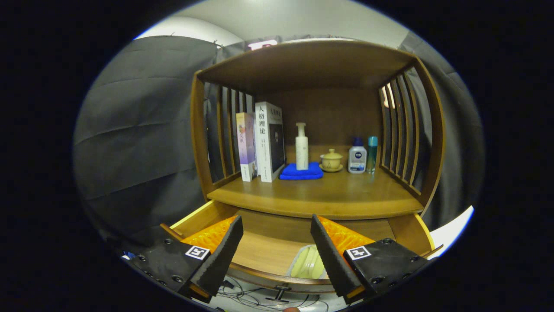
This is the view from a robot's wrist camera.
Find the distance between the pale container @ column 308, row 262 and the camera.
21.0 cm

Depth estimate for the opened drawer @ column 277, row 242, please.
28.6 cm

between point column 171, row 166 and point column 347, row 65 which is further from camera
point column 171, row 166

Need depth of the counter @ column 320, row 197 from the camera.
30.6 cm

what's the real distance the pale container @ column 308, row 262 to the opened drawer @ column 277, row 242
10.0 cm

